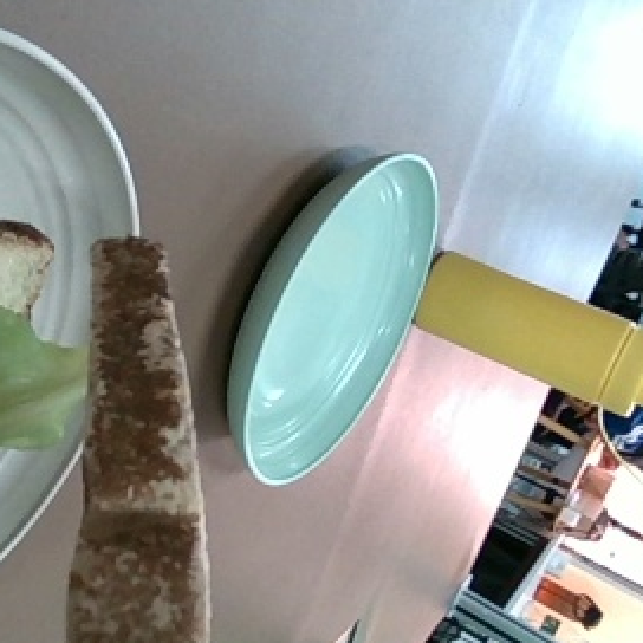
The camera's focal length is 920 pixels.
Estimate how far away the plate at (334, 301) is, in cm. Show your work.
Physical size ≈ 19.0 cm
Edges: (251, 469), (409, 154)
Apparent size = √((409 − 251)² + (469 − 154)²) = 352 px
Depth = focal length × physical size / apparent size = 920 × 19.0 / 352 = 49.7 cm
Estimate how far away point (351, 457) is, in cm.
71.3
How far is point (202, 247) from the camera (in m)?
0.405
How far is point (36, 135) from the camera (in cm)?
28.2
